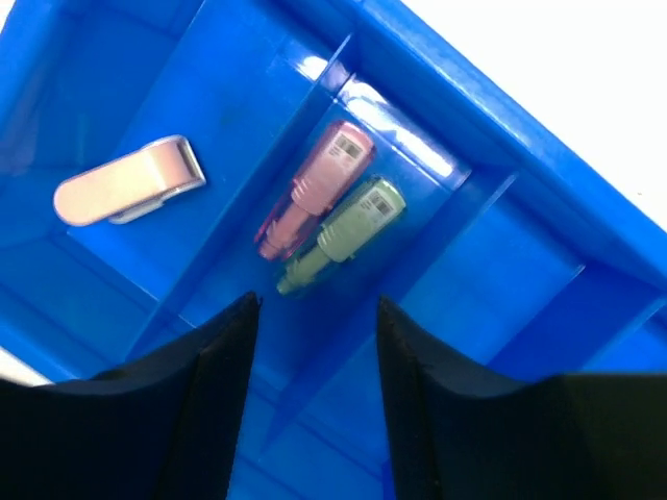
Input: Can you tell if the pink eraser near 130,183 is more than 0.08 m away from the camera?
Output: Yep.
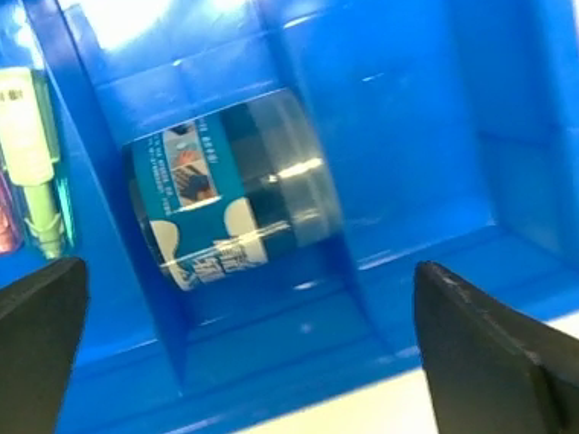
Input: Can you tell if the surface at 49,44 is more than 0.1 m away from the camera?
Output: Yep.
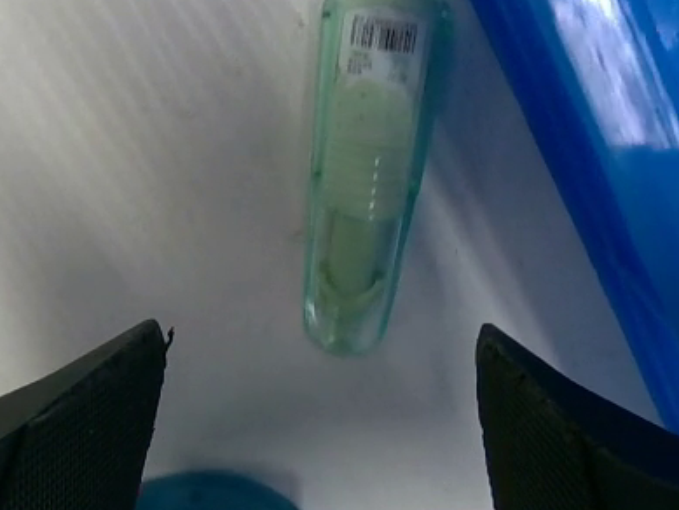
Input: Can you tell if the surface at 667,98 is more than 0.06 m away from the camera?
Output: Yep.
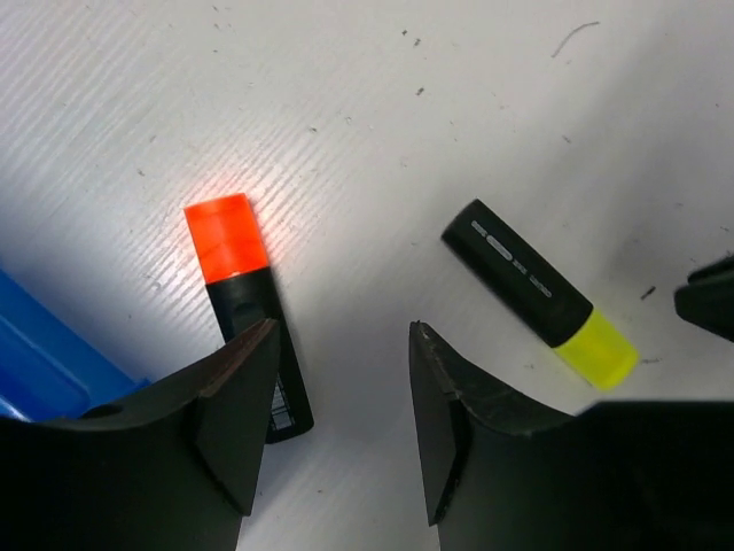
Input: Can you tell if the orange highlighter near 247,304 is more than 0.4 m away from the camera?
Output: Nope.
